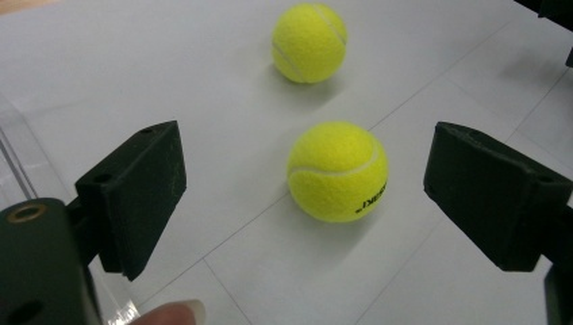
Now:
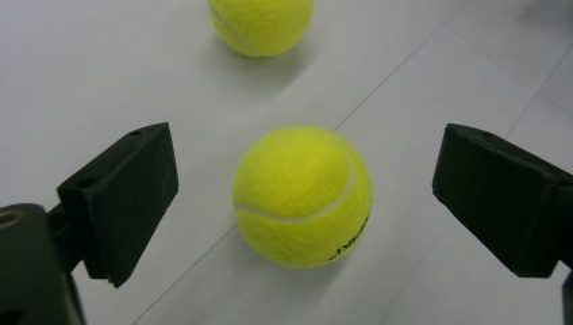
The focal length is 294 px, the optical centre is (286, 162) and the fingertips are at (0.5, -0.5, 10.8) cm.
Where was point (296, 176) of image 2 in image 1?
[339, 145]
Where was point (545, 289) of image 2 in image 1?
[528, 283]
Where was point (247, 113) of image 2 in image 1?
[292, 121]
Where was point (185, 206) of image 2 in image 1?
[243, 181]
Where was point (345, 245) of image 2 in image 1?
[369, 200]
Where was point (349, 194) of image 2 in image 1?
[373, 161]
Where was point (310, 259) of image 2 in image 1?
[344, 206]
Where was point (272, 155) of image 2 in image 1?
[322, 133]
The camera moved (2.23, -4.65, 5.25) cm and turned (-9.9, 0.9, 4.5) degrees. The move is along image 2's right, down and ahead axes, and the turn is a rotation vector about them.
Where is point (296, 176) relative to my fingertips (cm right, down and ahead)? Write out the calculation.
Match in image 1: (339, 145)
Lens distortion: small
Without the rotation = (339, 145) rotated by (9.9, -0.9, -4.5) degrees = (332, 89)
Parallax in y = 89 - 176 = -87 px
Pixels from centre = 89 - 162 = -73 px
Depth = (focal length · move down - pixels from centre · move ahead) / parallax = (294 · (-4.65) - (-73) · 5.25) / (-87) = (-1367.1 - (-383.25)) / (-87) = -983.85 / (-87) = 11.3 cm
Right of the camera = (x - centre x) · depth / focal length = (296 - 286) · 11.3 / 294 = 0.4 cm
Down from the camera = (y - centre y) · depth / focal length = (176 - 162) · 11.3 / 294 = 0.5 cm
From the fingertips = (right, down, depth) - fingertips = (0.4, 0.5, 11.3) - (0.5, -0.5, 10.8) = (-0.1, 1.0, 0.5) cm
Between the fingers? maybe
